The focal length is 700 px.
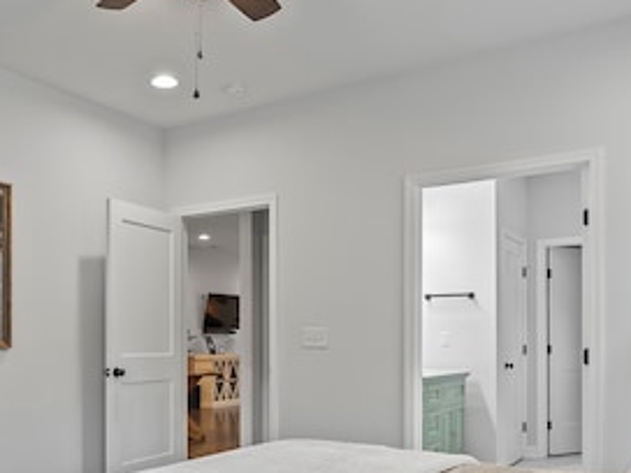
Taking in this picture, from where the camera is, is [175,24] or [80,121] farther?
[80,121]

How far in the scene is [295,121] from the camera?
15.5ft

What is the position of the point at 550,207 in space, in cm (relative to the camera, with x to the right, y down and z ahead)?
(209, -22, 685)

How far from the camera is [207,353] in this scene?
998cm

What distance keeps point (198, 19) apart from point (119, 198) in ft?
5.36

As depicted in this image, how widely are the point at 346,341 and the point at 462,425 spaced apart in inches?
79.0

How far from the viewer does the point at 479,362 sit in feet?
19.6

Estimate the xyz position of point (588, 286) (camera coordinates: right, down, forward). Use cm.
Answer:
(135, 27, 378)

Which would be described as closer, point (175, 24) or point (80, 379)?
point (175, 24)

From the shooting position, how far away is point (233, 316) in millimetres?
10596

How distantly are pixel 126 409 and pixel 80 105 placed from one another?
2001 mm

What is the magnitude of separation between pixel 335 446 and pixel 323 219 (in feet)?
6.83

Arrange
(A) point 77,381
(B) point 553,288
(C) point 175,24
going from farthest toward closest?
1. (B) point 553,288
2. (A) point 77,381
3. (C) point 175,24

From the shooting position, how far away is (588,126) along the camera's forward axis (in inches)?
153

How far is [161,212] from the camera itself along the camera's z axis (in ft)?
16.3

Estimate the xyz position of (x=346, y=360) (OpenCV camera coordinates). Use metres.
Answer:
(0.18, 0.77, 4.33)

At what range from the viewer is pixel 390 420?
4142mm

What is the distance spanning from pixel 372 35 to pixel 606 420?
7.44 ft

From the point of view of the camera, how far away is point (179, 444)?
4851mm

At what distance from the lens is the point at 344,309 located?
4379 mm

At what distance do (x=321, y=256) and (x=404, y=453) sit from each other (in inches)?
80.6

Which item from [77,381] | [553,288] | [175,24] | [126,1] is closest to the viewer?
[126,1]
